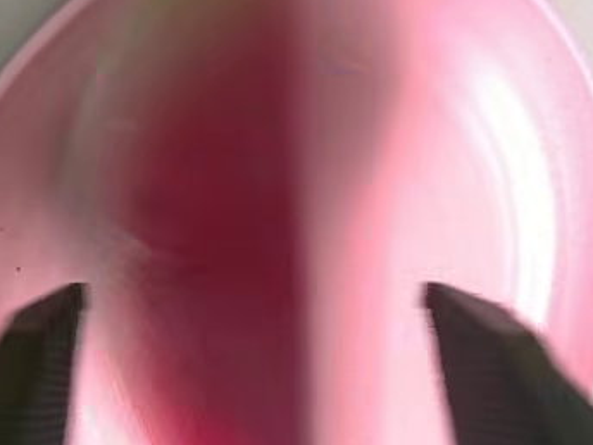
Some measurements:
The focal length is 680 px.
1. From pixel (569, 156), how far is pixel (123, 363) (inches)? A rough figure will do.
Around 6 inches
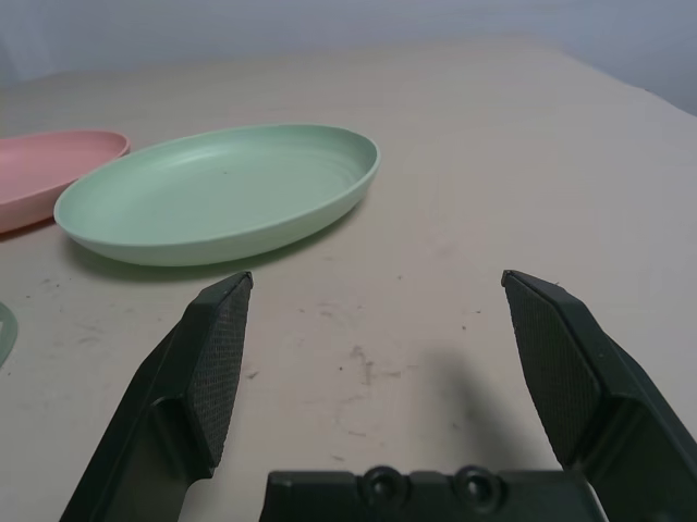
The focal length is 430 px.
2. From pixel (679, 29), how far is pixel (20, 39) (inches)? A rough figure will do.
Around 48 inches
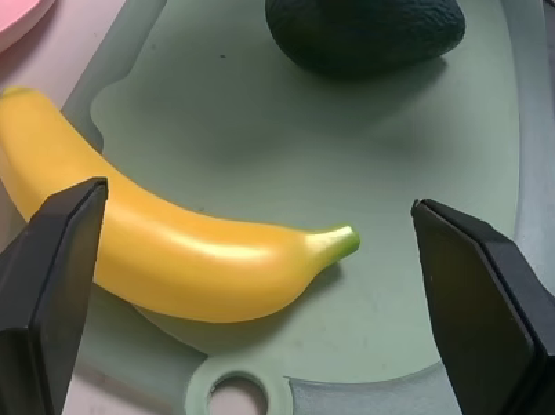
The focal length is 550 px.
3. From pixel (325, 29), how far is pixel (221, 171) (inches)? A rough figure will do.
Around 3 inches
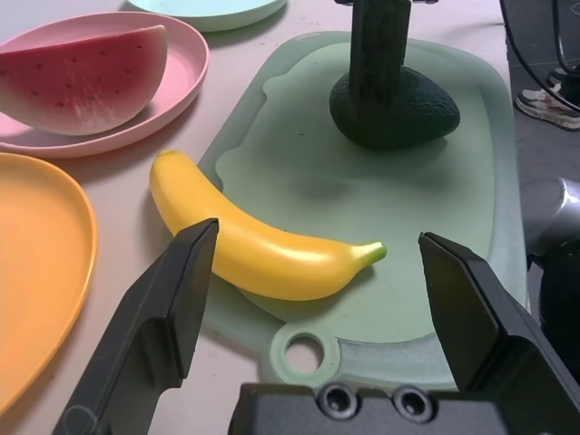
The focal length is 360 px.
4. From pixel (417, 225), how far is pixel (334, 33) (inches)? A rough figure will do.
Around 10 inches
